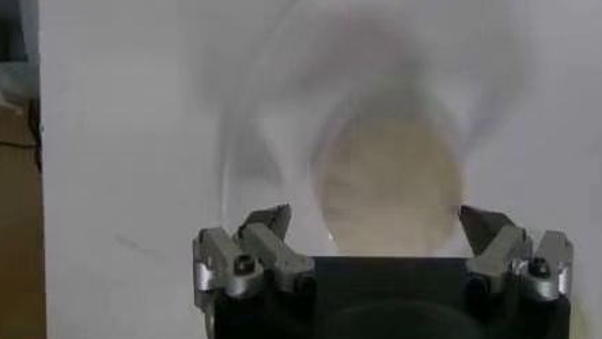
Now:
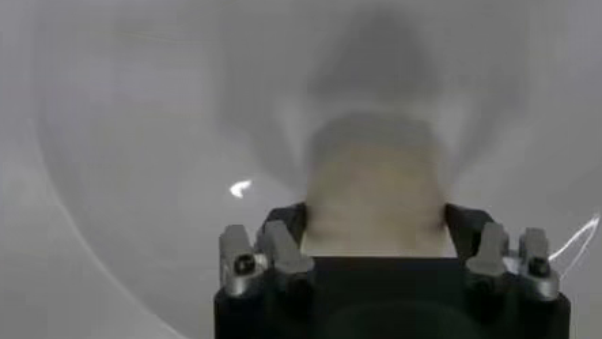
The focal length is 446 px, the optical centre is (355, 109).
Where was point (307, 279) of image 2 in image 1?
on the gripper
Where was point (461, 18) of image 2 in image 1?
[584, 133]
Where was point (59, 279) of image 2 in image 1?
out of view
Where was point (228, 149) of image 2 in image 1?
hidden
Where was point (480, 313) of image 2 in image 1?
on the gripper
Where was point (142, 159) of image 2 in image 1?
hidden
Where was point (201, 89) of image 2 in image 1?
[361, 214]
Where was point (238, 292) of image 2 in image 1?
on the gripper
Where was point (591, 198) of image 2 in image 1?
out of view
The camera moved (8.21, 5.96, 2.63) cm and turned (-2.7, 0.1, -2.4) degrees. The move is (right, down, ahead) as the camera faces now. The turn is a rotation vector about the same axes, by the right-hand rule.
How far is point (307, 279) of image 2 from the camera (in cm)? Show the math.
Match in image 1: it moves with the camera, so can't triangulate
Depth by eye ≈ 14.4 cm
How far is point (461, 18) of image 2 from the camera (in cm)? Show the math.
Match in image 1: (584, 133)
Lens distortion: small
With the camera's turn undone = (584, 133) rotated by (2.7, -0.1, 2.4) degrees = (582, 121)
Shift in x = 582 - 461 = 121 px
Pixels from centre = 582 - 355 = 227 px
Depth = (focal length * move right - pixels from centre * move ahead) / shift = (446 * 8.21 - 227 * 2.63) / 121 = (3661.66 - 597.01) / 121 = 3064.65 / 121 = 25.3 cm
